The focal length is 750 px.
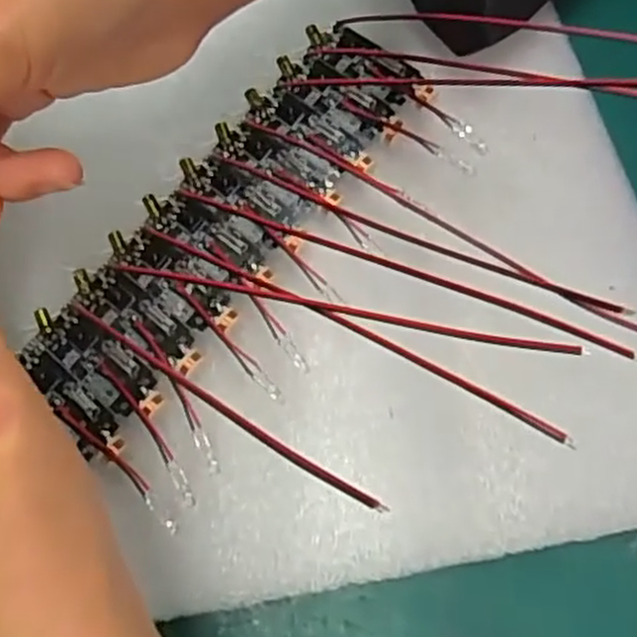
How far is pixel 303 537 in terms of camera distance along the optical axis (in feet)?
0.686

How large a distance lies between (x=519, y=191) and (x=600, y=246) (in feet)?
0.091

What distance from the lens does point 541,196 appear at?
23.9 centimetres

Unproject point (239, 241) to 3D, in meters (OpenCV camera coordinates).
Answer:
(-0.024, -0.023, 0.222)

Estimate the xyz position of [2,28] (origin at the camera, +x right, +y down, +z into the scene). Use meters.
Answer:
(-0.062, -0.057, 0.135)

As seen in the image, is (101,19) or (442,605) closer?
(101,19)

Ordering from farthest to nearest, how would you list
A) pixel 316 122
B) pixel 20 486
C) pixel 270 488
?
pixel 316 122 > pixel 270 488 > pixel 20 486

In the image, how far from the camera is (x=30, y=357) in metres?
0.210

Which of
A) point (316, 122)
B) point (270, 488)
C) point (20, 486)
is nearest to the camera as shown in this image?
point (20, 486)

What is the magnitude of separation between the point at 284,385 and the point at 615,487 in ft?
0.297

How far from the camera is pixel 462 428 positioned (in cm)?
22.1

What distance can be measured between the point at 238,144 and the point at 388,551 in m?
0.122

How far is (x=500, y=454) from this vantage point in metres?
0.220

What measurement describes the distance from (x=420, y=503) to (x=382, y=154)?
3.99 inches

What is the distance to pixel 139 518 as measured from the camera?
20.4 centimetres

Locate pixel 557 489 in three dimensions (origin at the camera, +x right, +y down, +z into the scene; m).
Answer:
(0.062, 0.044, 0.219)

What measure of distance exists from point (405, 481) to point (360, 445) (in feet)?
0.048

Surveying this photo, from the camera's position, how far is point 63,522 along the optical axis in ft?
0.440

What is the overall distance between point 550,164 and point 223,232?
4.11 inches

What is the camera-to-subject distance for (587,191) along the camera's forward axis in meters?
0.241

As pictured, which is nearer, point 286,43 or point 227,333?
point 227,333

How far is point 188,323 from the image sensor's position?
0.705 ft

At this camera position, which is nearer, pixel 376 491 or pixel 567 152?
pixel 376 491
